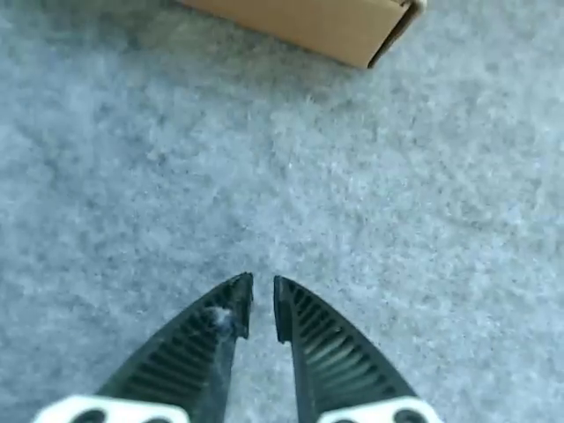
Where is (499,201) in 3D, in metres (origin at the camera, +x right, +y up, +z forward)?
(0.087, 0.005, 0.168)

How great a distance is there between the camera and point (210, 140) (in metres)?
0.148

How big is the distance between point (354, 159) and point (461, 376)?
0.092m

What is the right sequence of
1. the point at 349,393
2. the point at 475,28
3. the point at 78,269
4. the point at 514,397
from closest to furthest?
the point at 349,393
the point at 78,269
the point at 514,397
the point at 475,28

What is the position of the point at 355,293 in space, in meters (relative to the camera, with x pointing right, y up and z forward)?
(0.024, -0.030, 0.148)

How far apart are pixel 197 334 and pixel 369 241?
0.260 feet

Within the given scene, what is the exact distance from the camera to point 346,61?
0.162m

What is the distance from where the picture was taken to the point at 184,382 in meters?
0.083

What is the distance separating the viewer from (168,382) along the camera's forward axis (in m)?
0.082

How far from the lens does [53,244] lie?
5.16 inches

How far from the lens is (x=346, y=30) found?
14.4 centimetres

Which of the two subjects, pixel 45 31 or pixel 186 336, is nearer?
pixel 186 336

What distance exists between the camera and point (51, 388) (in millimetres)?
123

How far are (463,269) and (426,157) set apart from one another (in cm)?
4.7

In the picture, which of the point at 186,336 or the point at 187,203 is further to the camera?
the point at 187,203

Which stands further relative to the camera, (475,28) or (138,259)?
(475,28)

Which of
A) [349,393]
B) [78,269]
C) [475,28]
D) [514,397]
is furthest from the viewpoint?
[475,28]

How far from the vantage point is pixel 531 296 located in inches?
6.38

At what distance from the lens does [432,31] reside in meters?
0.178

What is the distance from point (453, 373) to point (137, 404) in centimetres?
12.0

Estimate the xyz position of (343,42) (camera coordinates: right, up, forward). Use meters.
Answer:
(0.019, 0.064, 0.151)

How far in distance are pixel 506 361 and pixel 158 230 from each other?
0.462 feet

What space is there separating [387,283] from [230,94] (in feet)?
0.309
